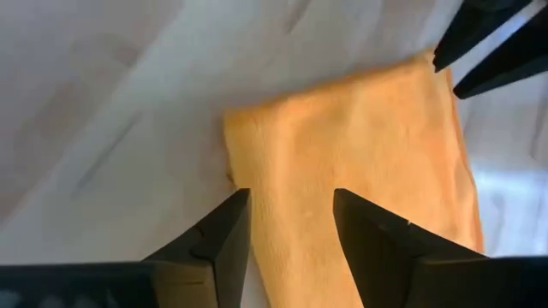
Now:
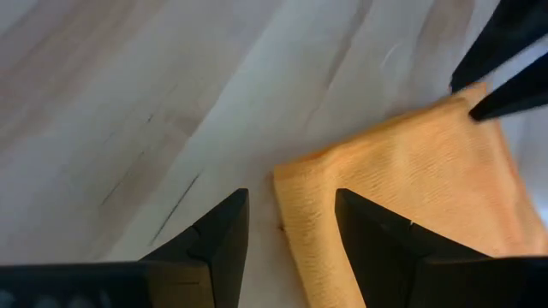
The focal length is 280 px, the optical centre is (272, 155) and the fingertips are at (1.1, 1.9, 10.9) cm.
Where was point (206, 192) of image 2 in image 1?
[147, 134]
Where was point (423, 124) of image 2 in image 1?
[382, 83]
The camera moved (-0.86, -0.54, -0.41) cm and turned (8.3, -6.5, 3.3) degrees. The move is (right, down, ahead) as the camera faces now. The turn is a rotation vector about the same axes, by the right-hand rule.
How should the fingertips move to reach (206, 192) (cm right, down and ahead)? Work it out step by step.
Same point in image 1: (147, 134)
Lens distortion: small
Corrected for the turn = (147, 134) rotated by (-8.3, 6.5, -3.3) degrees = (183, 181)
Parallax in x = 183 − 206 = -23 px
Pixels from centre = 183 − 272 = -89 px
Depth = (focal length × move right − pixels from centre × move ahead) / parallax = (280 × (-0.86) − (-89) × (-0.41)) / (-23) = (-240.8 − 36.49) / (-23) = -277.29 / (-23) = 12.1 cm
Right of the camera = (x − centre x) × depth / focal length = (206 − 272) × 12.1 / 280 = -2.9 cm
Down from the camera = (y − centre y) × depth / focal length = (192 − 155) × 12.1 / 280 = 1.6 cm
Offset = (right, down, depth) − fingertips = (-2.9, 1.6, 12.1) − (1.1, 1.9, 10.9) = (-4.0, -0.3, 1.2) cm
Would the fingertips close on that exact spot? maybe
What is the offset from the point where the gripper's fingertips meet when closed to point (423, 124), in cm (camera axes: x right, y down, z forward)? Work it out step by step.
Same point in image 1: (382, 83)
Lens distortion: small
Corrected for the turn = (382, 83) rotated by (-8.3, 6.5, -3.3) degrees = (413, 115)
Parallax in x = 413 − 423 = -10 px
Pixels from centre = 413 − 272 = 141 px
Depth = (focal length × move right − pixels from centre × move ahead) / parallax = (280 × (-0.86) − 141 × (-0.41)) / (-10) = (-240.8 − (-57.81)) / (-10) = -182.99 / (-10) = 18.3 cm
Right of the camera = (x − centre x) × depth / focal length = (423 − 272) × 18.3 / 280 = 9.9 cm
Down from the camera = (y − centre y) × depth / focal length = (124 − 155) × 18.3 / 280 = -2.0 cm
Offset = (right, down, depth) − fingertips = (9.9, -2.0, 18.3) − (1.1, 1.9, 10.9) = (8.8, -3.9, 7.4) cm
Would the fingertips close on that exact spot? no
